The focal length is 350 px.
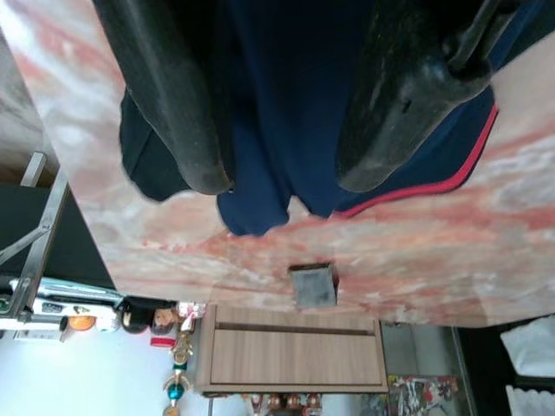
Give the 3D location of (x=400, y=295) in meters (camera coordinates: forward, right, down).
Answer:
(0.580, 0.208, 0.139)

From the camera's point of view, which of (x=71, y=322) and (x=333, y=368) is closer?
(x=333, y=368)

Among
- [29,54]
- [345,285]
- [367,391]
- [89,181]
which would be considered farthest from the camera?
[367,391]

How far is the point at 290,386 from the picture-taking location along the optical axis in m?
1.034

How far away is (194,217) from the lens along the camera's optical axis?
32.8 centimetres

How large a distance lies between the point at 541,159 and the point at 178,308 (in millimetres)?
1312

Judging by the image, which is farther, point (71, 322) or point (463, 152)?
point (71, 322)

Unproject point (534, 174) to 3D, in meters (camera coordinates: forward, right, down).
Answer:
(0.245, 0.185, -0.028)

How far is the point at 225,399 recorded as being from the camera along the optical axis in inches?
56.58

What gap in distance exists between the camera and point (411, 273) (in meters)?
0.465

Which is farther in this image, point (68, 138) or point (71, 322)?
point (71, 322)

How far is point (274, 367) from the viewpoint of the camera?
1.047 m

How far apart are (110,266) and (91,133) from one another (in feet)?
1.008

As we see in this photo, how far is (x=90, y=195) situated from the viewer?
0.292 metres

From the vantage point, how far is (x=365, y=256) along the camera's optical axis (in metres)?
0.410

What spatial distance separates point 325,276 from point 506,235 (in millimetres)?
209

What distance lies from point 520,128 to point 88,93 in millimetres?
246

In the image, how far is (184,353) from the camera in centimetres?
142.1

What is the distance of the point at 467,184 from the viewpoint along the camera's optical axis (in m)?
0.259

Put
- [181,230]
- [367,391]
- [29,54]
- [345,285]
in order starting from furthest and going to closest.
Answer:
[367,391] > [345,285] > [181,230] > [29,54]

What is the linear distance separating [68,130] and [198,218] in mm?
140

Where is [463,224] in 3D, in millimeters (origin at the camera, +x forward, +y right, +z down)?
(325, 177, 10)

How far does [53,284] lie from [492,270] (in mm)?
1256
